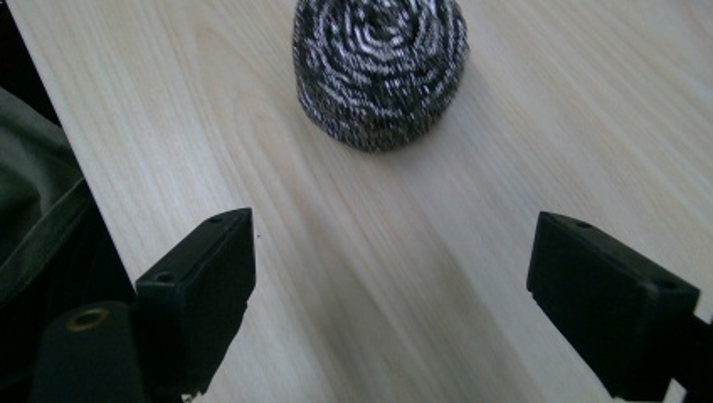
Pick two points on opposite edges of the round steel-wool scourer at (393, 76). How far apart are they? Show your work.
Real span: about 5.3 cm
Endpoints: (296, 76), (459, 76)
Span in pixels = 459 - 296 = 163 px
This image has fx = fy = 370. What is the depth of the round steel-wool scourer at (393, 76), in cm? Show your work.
Depth = focal length * real span / span in pixels = 370 * 5.3 / 163 = 12.0 cm
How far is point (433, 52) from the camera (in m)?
0.11
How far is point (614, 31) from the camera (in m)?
0.15
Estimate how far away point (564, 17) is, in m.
0.15
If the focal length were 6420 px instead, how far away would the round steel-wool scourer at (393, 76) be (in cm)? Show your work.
Depth = focal length * real span / span in pixels = 6420 * 5.3 / 163 = 208.7 cm
